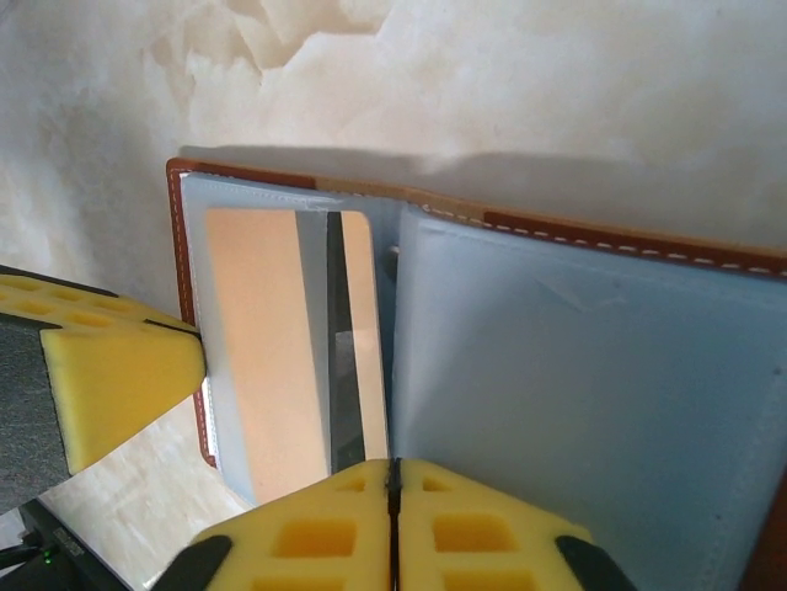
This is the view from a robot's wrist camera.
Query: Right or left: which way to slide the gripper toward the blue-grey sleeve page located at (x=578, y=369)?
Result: right
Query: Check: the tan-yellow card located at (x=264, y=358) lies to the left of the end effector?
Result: yes
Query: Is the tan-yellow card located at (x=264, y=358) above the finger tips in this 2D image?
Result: yes
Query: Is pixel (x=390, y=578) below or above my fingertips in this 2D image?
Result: below
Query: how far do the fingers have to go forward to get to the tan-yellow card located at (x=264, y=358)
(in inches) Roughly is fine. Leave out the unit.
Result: 1
